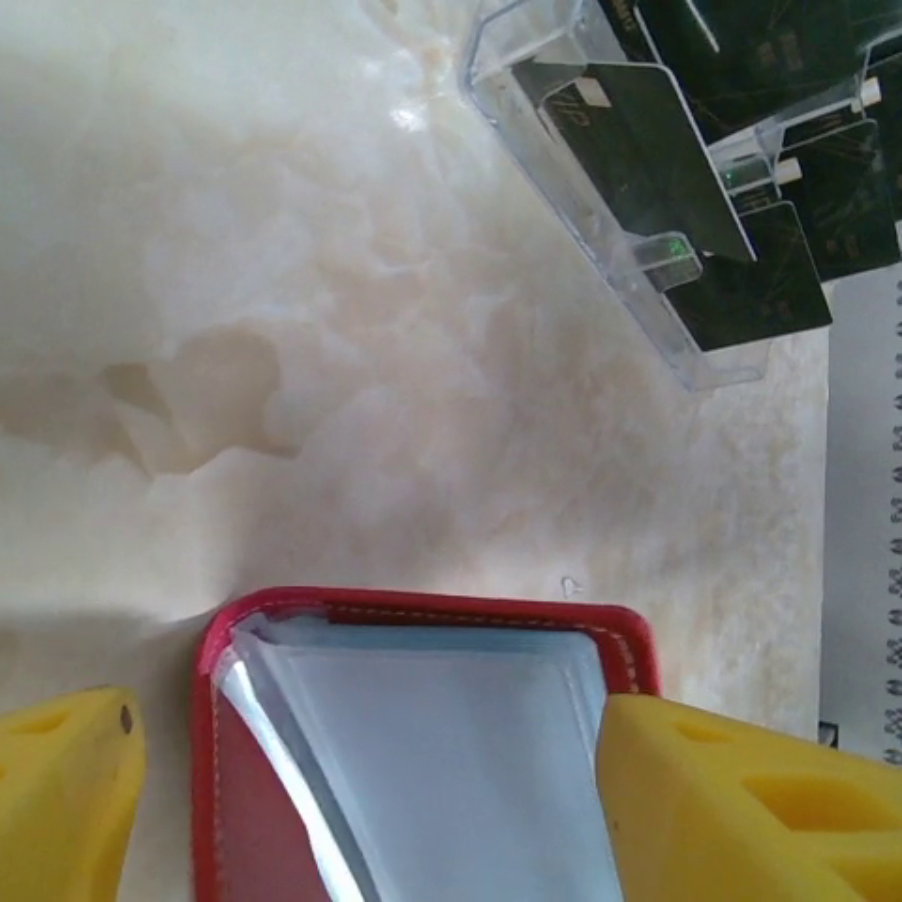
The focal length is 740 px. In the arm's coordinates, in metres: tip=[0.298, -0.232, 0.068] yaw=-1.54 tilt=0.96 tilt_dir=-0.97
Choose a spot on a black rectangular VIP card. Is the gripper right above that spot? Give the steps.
Black rectangular VIP card: at (743, 301)
Spot straight below the gripper: (130, 652)
Error right in the image ≈ 0.245 m
Error up in the image ≈ 0.097 m
Image right, in the arm's axes = (cos(yaw), sin(yaw)) = (cos(-1.54), sin(-1.54)) = (0.031, -1.000)
Image up, in the arm's axes = (-sin(yaw), cos(yaw)) = (1.000, 0.031)
Move = error right × image right + error up × image up = 0.245 × (0.031, -1.000) + 0.097 × (1.000, 0.031) = (0.105, -0.242) m
Target = tip + move = (0.298, -0.232) + (0.105, -0.242) = (0.403, -0.474) m
Distance to move = √(0.105² + (-0.242)²) = 0.264 m
Lined up (within 0.02 m)? 0.264 ≥ 0.02, so no
